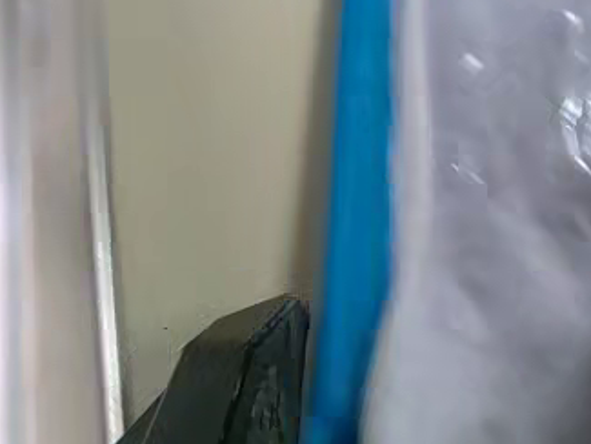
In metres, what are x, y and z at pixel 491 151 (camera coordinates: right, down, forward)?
(0.031, -0.011, 0.110)

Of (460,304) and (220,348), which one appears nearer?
(220,348)

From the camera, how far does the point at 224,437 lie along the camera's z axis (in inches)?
2.56

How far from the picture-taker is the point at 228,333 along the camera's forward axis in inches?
3.16

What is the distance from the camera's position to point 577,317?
0.318 feet

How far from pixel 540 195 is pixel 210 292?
0.180 feet

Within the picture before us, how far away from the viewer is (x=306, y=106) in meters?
0.130

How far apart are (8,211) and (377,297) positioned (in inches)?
2.76

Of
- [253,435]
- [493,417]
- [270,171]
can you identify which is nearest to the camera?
[253,435]

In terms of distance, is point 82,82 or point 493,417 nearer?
point 493,417

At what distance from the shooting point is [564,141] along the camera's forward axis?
0.108m

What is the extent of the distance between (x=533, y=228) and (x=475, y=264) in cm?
1.1

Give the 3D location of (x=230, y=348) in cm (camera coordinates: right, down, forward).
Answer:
(-0.7, 1.3, 7.7)

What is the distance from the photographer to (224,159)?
0.131 m

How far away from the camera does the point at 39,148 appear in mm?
137

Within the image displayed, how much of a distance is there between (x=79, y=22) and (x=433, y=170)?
0.286ft

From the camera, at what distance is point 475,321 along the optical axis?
99mm

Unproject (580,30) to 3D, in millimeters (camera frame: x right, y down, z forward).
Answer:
(48, -33, 116)

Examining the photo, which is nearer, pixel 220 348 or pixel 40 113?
pixel 220 348

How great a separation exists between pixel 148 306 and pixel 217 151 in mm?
30

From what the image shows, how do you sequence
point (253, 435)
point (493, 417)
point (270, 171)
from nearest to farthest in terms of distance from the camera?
1. point (253, 435)
2. point (493, 417)
3. point (270, 171)

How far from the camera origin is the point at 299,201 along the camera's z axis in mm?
120

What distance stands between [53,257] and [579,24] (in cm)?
9.7
